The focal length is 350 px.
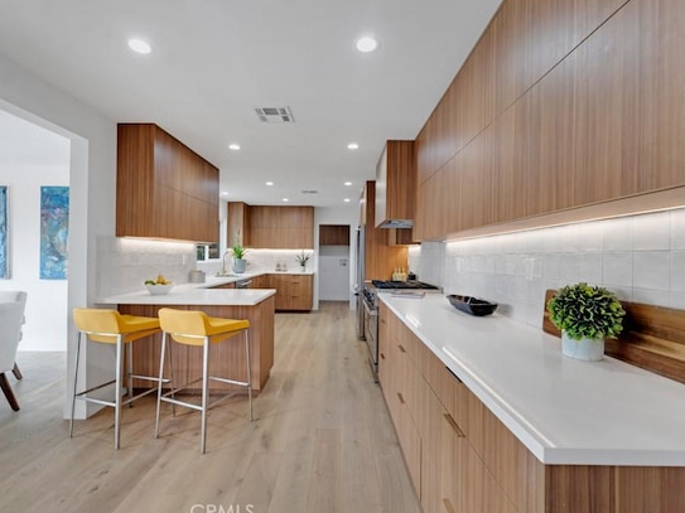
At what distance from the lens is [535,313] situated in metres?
1.83

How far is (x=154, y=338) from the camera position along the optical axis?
3179 mm

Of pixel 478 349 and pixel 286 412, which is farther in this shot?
pixel 286 412

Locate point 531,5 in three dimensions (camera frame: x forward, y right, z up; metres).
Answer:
(1.32, 0.71, 0.95)

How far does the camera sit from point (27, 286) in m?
4.50

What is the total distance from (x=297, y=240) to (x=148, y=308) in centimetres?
529

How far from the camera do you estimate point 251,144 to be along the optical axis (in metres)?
3.67

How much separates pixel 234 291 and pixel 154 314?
801mm

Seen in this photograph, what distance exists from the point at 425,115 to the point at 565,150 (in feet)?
6.33

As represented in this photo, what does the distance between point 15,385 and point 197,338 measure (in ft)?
8.19

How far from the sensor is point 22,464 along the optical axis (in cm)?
210

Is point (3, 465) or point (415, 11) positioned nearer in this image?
point (415, 11)

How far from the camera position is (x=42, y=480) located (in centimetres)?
195

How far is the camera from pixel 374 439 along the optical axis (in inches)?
97.7

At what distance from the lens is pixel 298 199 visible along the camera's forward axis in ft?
24.3

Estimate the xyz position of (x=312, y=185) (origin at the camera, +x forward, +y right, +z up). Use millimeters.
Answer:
(5890, -528, 1211)

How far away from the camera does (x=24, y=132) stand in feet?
10.9

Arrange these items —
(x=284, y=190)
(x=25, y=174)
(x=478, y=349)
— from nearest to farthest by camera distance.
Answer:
1. (x=478, y=349)
2. (x=25, y=174)
3. (x=284, y=190)

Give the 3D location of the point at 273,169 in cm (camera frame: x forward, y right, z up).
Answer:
(478, -98, 122)

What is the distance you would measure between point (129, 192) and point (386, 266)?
337cm

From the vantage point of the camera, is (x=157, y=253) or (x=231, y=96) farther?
(x=157, y=253)

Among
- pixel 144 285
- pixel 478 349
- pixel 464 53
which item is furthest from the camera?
pixel 144 285

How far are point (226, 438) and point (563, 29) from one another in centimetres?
287
